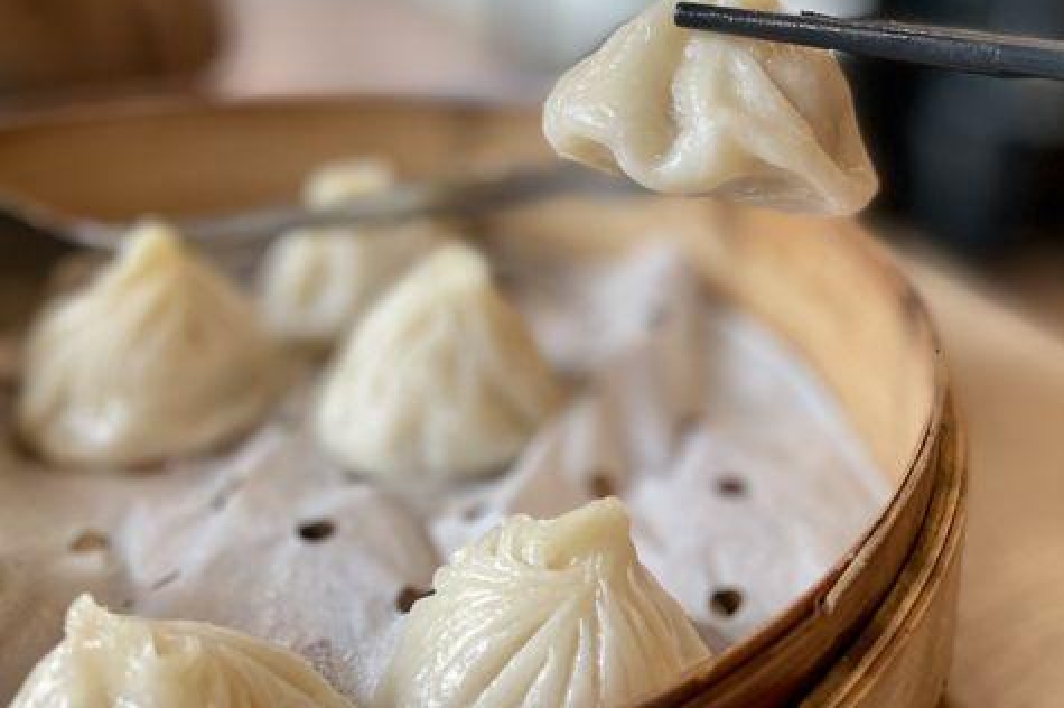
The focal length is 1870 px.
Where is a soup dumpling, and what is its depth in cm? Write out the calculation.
Location: (713, 113)
Opposite edges: (561, 81), (861, 144)
Size in pixels = √((861 − 561)² + (144 − 81)²) = 307 px
Real size ≈ 4.9 cm
Depth = focal length × real size ÷ size in pixels = 1870 × 4.9 ÷ 307 = 29.8 cm
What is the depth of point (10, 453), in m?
0.378
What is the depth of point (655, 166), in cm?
30.0
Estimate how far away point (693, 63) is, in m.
0.301
